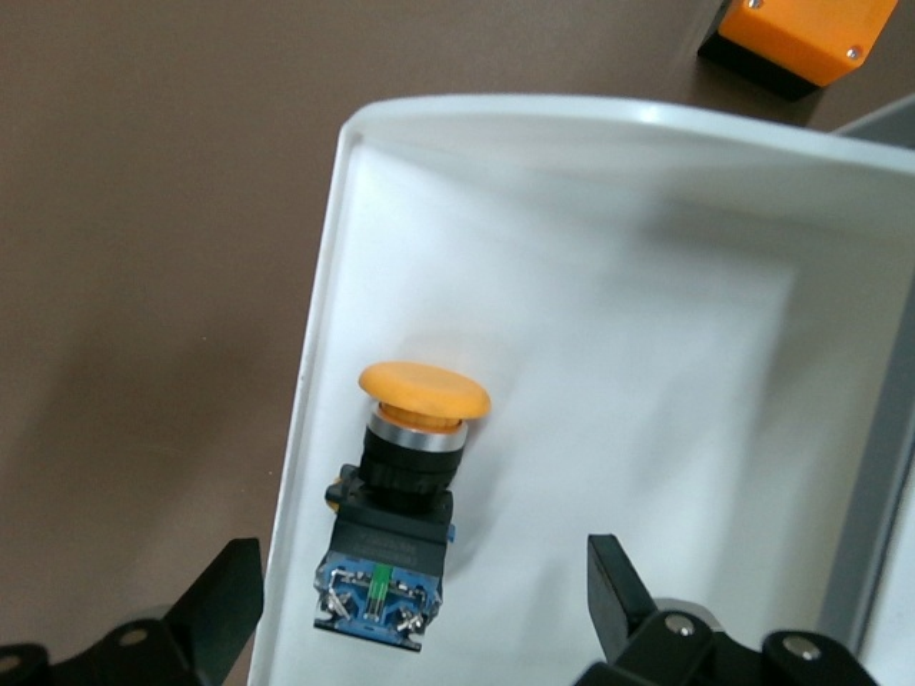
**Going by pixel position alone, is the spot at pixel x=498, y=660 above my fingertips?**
no

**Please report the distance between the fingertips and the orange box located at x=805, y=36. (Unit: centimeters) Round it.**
34 centimeters

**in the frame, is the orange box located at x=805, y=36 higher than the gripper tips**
yes

